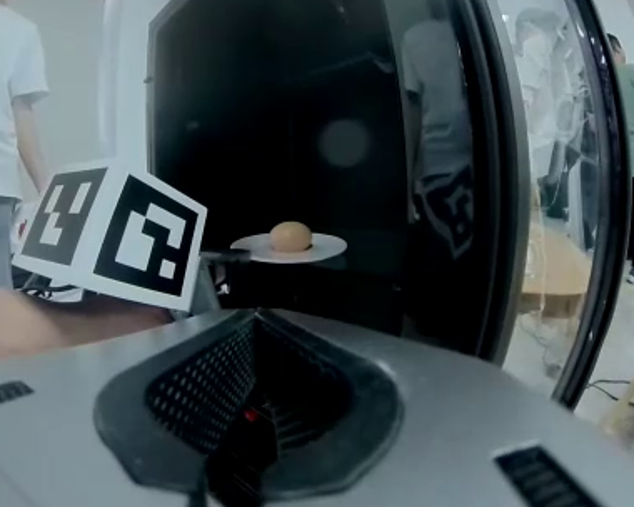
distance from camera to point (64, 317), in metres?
About 0.092 m.
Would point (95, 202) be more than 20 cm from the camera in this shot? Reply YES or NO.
NO.
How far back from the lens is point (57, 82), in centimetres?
About 64.5 cm.
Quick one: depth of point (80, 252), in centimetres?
About 7.4 cm.
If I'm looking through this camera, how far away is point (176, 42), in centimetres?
About 23.2 cm.
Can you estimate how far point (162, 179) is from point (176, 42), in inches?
About 8.0 in.
